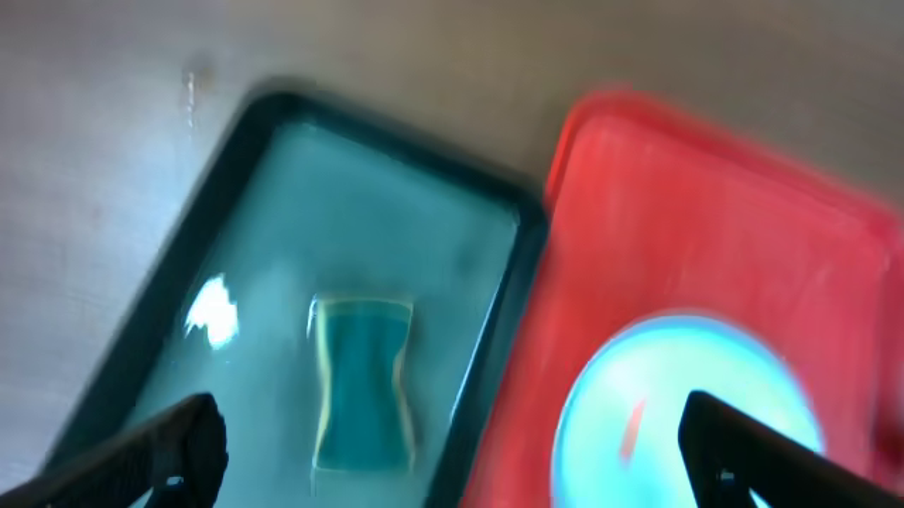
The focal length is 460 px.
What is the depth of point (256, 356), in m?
0.260
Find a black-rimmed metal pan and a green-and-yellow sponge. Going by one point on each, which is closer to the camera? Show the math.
Black-rimmed metal pan: pixel (396, 198), depth ≈ 29.4 cm
Green-and-yellow sponge: pixel (363, 381), depth ≈ 26.1 cm
Comparison: 26.1 < 29.4
Answer: green-and-yellow sponge
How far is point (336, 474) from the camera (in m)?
0.256
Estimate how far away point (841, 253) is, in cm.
35.2
